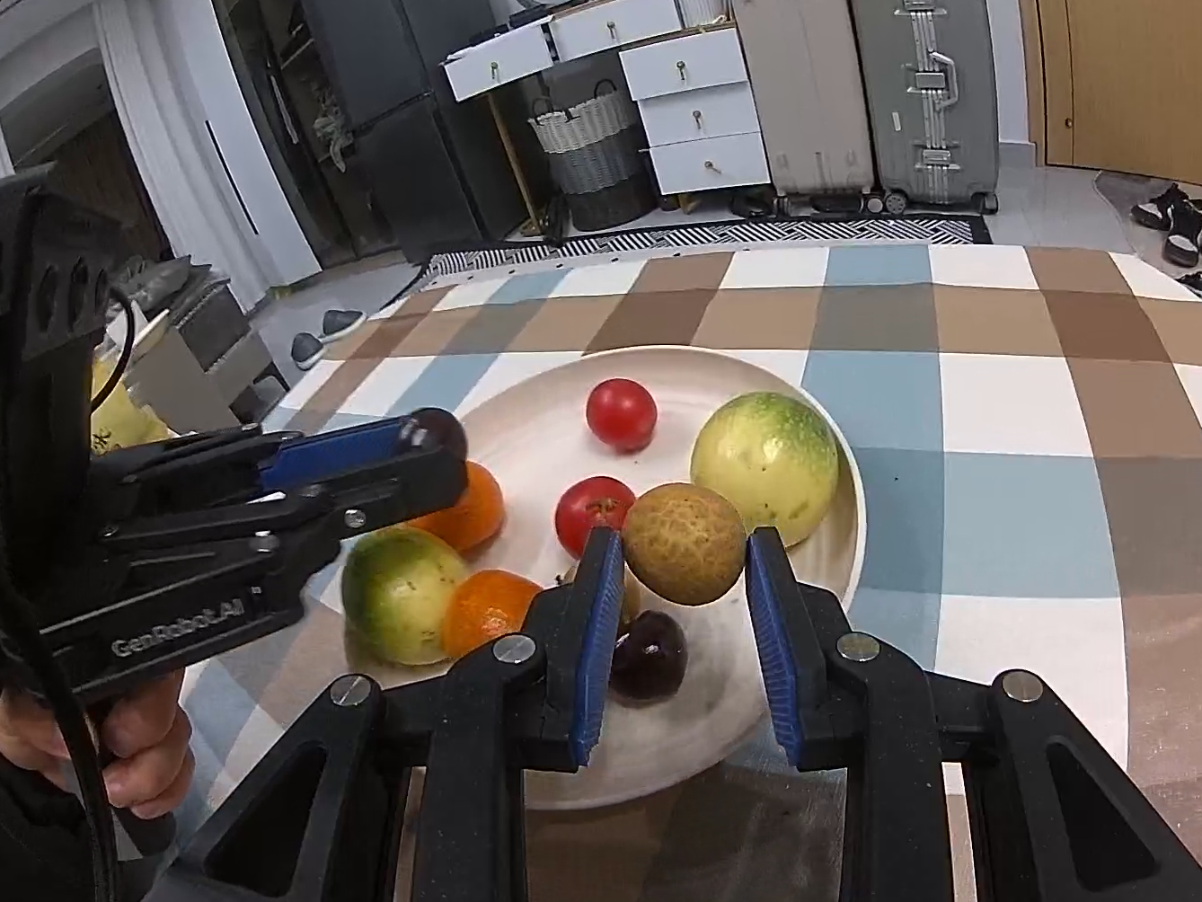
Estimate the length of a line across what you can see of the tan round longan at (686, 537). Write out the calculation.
True size ~ 2.8 cm
Endpoints: (658, 594), (711, 489)
Apparent size = sqrt((711 - 658)**2 + (594 - 489)**2) = 118 px
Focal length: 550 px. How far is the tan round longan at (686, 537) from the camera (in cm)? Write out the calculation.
Depth = focal length * true size / apparent size = 550 * 2.8 / 118 = 13.1 cm
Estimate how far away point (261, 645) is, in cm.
21.5
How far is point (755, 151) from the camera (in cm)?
157.9
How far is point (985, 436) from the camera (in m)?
0.214
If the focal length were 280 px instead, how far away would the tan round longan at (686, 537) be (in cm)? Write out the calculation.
Depth = focal length * true size / apparent size = 280 * 2.8 / 118 = 6.6 cm
